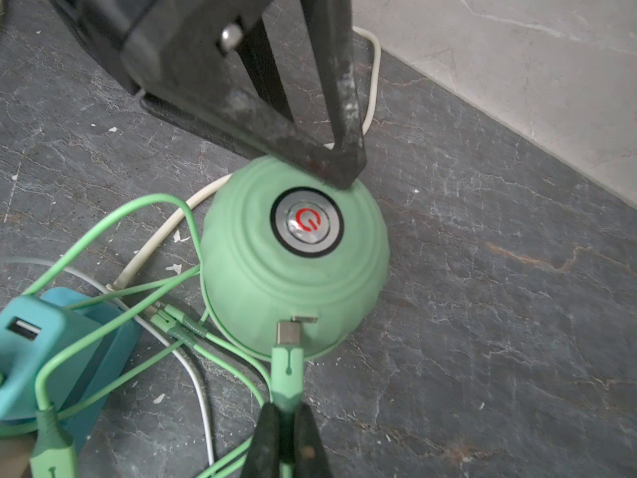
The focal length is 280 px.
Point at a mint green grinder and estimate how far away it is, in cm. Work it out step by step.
Position in the image: (296, 252)
Edges: (202, 240), (380, 289)
Size in pixels = √((380 − 202)² + (289 − 240)²) = 185 px
Actual size ≈ 7.2 cm
Distance = focal length × actual size ÷ size in pixels = 280 × 7.2 ÷ 185 = 10.9 cm
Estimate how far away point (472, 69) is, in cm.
34.2
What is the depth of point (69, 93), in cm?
24.8
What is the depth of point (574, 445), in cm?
20.8
